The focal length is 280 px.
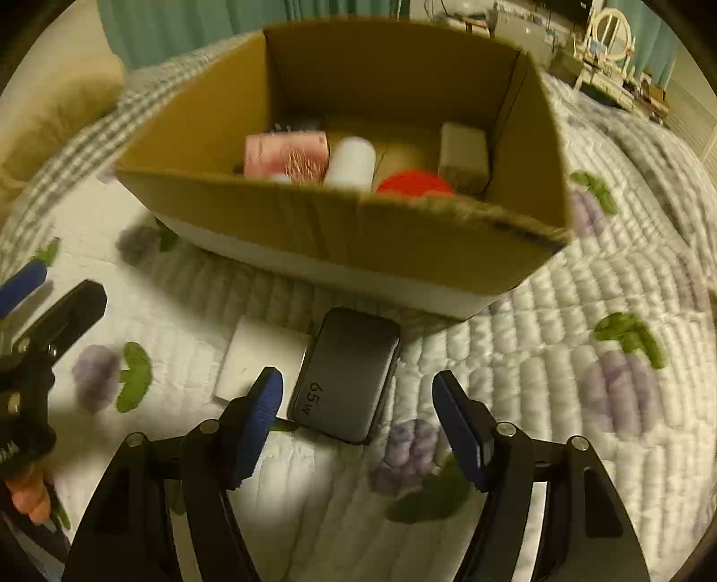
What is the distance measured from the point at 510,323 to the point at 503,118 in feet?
0.53

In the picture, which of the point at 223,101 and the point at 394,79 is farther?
the point at 394,79

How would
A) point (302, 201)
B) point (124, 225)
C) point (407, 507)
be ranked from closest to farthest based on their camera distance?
point (302, 201), point (407, 507), point (124, 225)

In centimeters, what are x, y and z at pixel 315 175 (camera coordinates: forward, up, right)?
(19.1, 9.4, -3.2)

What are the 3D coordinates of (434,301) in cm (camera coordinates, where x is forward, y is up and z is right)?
(13.4, 0.0, 3.8)

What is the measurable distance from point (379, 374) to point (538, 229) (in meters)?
0.10

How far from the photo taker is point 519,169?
11.9 centimetres

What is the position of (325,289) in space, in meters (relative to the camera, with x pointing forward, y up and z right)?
(0.180, 0.007, -0.021)

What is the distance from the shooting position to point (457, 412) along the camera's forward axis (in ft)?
0.28

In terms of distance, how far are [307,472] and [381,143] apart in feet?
0.83

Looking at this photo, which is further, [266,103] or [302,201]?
[266,103]

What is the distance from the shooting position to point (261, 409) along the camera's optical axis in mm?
88

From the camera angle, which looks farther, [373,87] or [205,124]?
[373,87]

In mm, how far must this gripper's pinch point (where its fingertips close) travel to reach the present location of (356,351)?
14

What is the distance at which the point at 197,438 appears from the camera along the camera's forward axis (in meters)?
0.07

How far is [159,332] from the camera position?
15.8 centimetres

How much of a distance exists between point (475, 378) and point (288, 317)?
12.2 cm

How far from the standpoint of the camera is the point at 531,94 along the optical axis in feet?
0.34

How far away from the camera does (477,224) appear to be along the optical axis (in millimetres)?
69

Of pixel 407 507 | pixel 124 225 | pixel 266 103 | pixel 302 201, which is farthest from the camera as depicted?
pixel 266 103

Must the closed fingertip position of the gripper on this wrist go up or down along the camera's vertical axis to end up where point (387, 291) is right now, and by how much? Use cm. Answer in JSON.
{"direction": "up", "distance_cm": 4.1}

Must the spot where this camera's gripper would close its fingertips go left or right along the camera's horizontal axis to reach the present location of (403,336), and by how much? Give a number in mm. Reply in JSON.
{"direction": "right", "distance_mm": 27}

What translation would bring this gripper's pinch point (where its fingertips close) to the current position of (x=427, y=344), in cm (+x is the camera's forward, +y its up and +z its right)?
(3.7, 1.0, 4.2)

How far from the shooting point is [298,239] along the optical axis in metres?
0.11

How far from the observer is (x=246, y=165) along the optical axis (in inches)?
7.12

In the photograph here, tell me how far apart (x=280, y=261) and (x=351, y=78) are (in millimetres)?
188

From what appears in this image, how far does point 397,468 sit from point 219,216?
0.504ft
